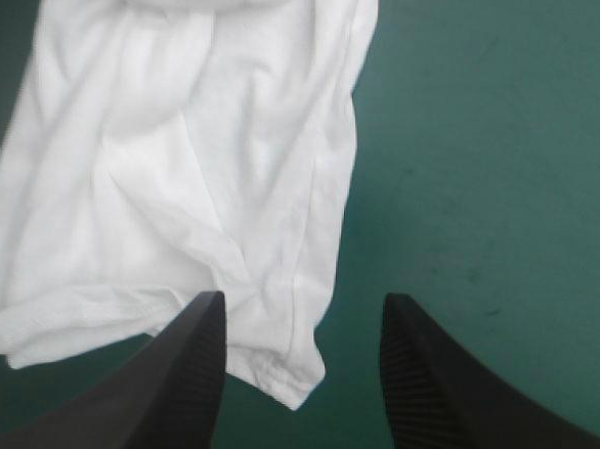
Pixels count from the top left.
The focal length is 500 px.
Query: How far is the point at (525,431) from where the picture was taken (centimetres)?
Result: ~6.9 cm
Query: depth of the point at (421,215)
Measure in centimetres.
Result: ~26.8 cm
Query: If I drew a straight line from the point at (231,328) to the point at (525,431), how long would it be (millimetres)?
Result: ~204 mm
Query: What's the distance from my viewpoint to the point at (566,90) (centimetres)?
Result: ~26.0 cm
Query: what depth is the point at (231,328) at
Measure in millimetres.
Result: ~261 mm
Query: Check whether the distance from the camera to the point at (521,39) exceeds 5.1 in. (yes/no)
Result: yes
